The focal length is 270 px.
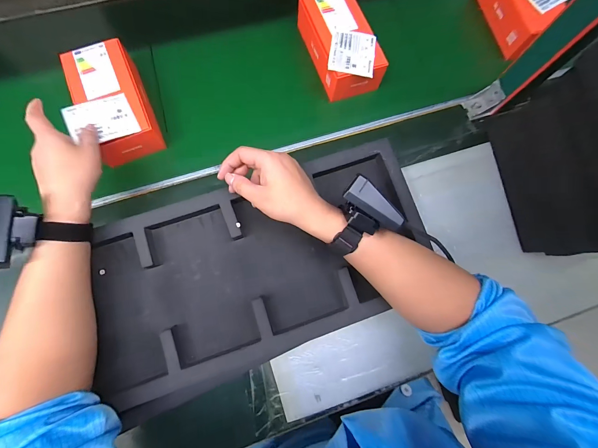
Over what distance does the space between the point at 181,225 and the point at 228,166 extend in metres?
0.114

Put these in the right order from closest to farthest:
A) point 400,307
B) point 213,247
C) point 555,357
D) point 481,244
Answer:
1. point 555,357
2. point 400,307
3. point 213,247
4. point 481,244

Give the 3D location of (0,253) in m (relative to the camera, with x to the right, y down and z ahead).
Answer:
(-0.282, 0.028, 0.252)

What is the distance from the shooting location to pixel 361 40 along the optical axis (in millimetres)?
451

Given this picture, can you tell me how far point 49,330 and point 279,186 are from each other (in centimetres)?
27.1

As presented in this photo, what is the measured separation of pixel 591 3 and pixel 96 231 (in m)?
0.667

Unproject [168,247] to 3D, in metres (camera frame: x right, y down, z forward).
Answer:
(-0.178, 0.032, 0.364)

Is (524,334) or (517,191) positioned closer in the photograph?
(524,334)

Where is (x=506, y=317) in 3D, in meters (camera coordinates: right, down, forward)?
(0.206, 0.093, 0.272)

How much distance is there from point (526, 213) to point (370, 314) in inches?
12.03

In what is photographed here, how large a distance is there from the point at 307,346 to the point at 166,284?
0.705 feet

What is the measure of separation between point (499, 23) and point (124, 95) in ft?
2.337

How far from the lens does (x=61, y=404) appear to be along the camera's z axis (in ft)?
0.846

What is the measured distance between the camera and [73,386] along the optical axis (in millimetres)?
277

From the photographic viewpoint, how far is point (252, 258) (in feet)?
1.228

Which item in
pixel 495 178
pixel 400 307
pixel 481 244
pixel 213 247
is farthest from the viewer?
pixel 481 244

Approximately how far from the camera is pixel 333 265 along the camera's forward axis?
371 mm

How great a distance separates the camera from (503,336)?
0.264m

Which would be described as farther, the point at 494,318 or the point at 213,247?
the point at 213,247

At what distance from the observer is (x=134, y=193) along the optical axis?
1.388 feet

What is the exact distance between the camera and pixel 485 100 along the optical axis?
490 millimetres

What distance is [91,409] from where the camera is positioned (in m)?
0.265
